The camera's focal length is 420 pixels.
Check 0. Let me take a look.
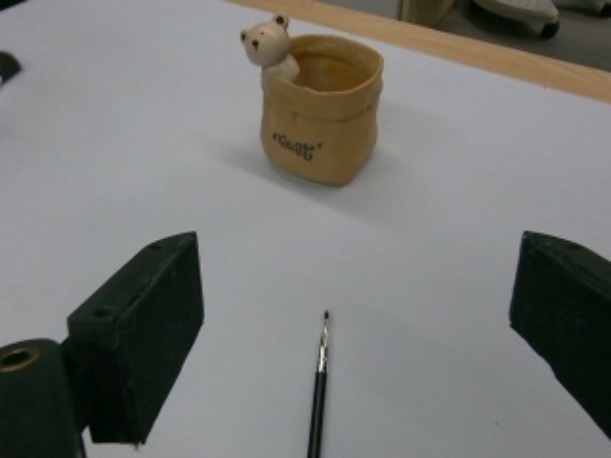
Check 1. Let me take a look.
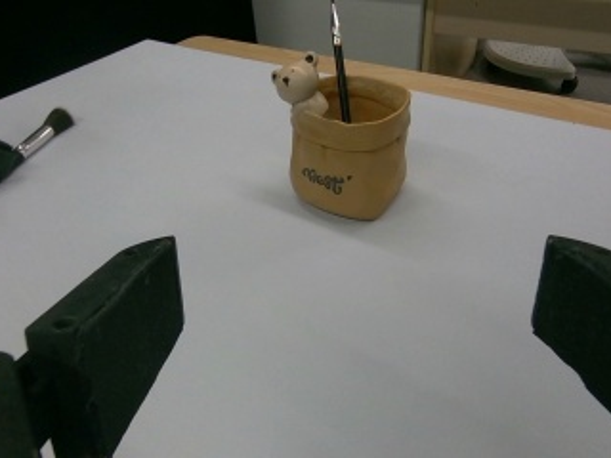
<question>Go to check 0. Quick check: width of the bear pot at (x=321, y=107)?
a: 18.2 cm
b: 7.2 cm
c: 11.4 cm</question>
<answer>b</answer>
